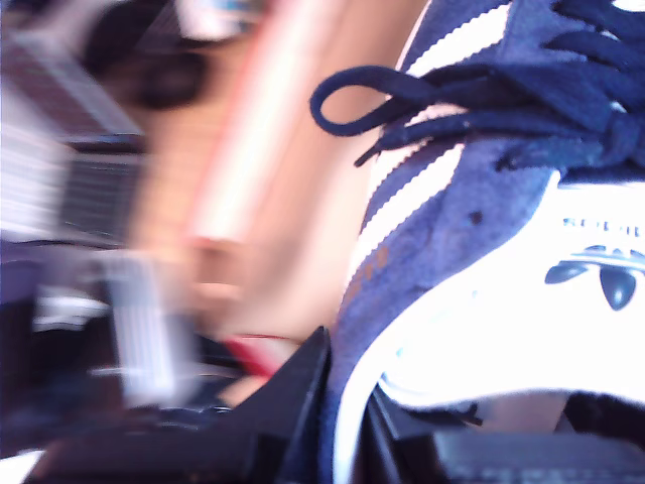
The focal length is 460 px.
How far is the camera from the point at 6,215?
0.75m

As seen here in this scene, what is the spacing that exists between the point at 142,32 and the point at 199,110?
0.20 metres

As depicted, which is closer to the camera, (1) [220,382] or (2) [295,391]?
(2) [295,391]

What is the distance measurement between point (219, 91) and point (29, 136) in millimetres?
408

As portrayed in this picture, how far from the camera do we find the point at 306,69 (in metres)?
0.47

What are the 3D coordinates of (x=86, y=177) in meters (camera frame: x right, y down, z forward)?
(-0.380, -0.101, 0.723)

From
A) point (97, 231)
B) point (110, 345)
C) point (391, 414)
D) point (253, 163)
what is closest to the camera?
point (391, 414)

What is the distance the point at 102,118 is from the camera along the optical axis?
1.977ft

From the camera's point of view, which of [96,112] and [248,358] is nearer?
[248,358]

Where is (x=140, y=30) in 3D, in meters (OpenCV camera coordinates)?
(-0.280, -0.315, 0.686)

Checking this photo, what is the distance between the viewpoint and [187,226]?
1.829 feet

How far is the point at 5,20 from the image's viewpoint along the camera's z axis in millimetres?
526

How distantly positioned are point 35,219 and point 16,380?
26.69 inches

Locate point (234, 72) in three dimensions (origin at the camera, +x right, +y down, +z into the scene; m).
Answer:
(-0.116, -0.209, 0.565)

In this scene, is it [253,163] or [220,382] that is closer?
[220,382]

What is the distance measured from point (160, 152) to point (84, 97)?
0.361ft

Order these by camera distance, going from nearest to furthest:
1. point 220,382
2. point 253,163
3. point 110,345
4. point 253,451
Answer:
point 253,451 < point 110,345 < point 220,382 < point 253,163

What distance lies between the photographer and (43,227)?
2.554 feet

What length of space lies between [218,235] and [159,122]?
267 mm

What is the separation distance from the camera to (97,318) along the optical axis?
215mm

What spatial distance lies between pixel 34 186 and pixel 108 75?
0.778 feet

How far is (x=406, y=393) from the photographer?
9.2 centimetres

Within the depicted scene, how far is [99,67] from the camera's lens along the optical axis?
0.71 m
